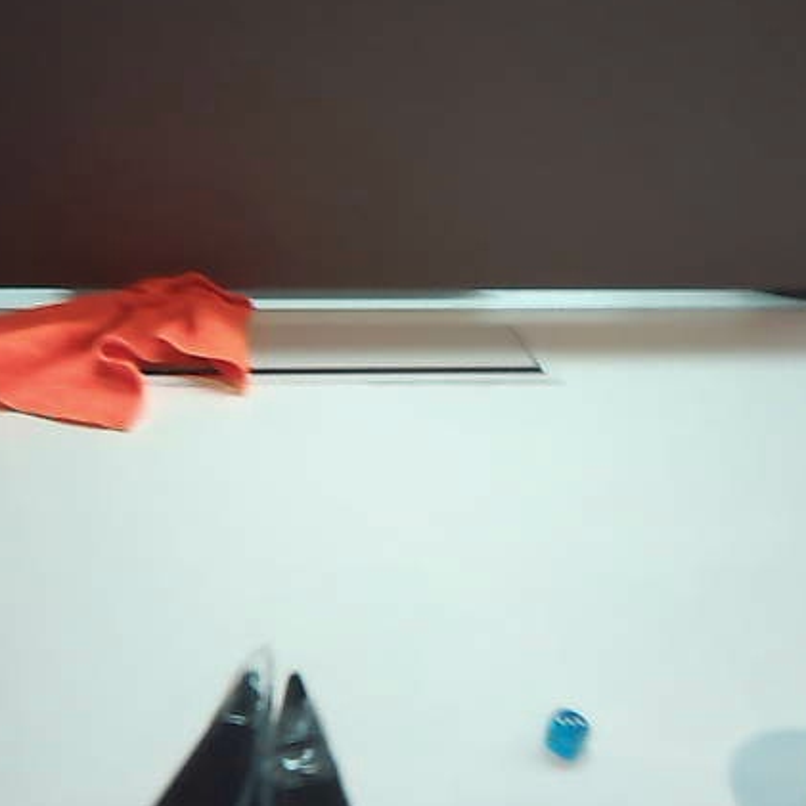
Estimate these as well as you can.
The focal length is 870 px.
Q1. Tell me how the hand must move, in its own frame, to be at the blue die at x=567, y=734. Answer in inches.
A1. 3.3 inches right; 7.3 inches down; 5.6 inches forward

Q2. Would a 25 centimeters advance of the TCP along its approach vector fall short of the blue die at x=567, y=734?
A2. Nope

